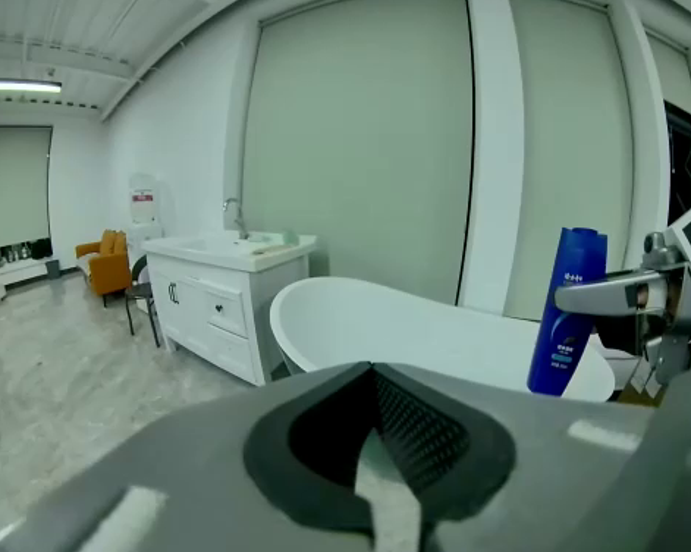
Can you see whether point 267,176 or point 358,317 is farther from the camera? Point 267,176
What's the camera depth reading for point 520,373, in meters? No need to be exact. 0.8 m
How much larger is the depth of point 234,242 than that of point 412,310, in meters? No need to be exact. 0.3 m
Distance, point 520,373 to point 412,310, in meters? No need to be exact. 0.6 m
Which is the more distant of point 360,250 and point 187,184? Point 187,184
Please estimate how far point 234,242 lies from point 358,317. (Unit: meters) No need to be exact. 0.9 m
